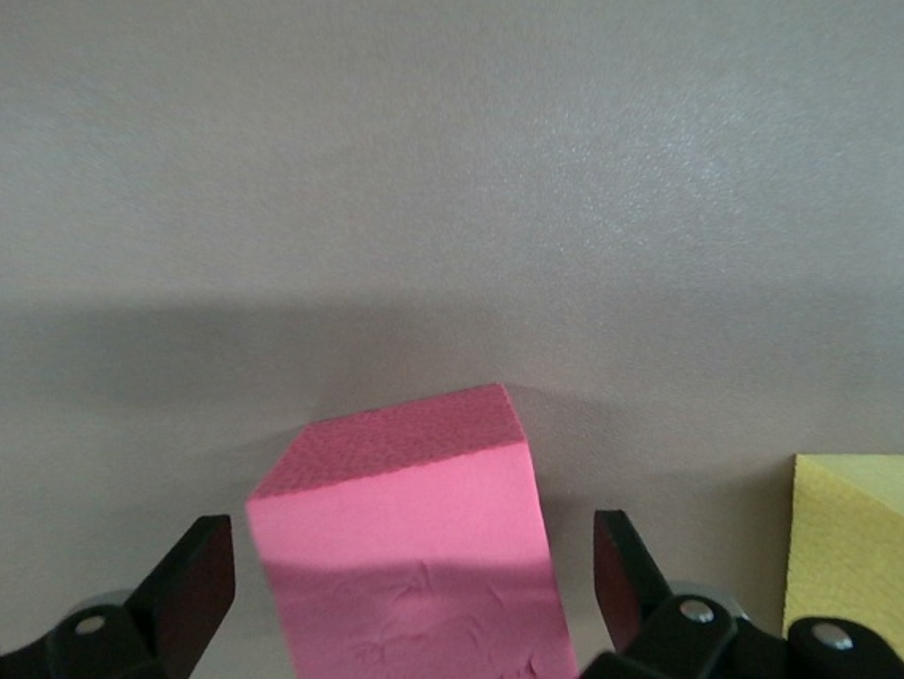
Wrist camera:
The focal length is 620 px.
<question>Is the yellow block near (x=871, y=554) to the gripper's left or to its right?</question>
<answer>Should be right.</answer>
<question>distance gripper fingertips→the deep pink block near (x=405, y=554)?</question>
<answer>It measures 39 mm.</answer>
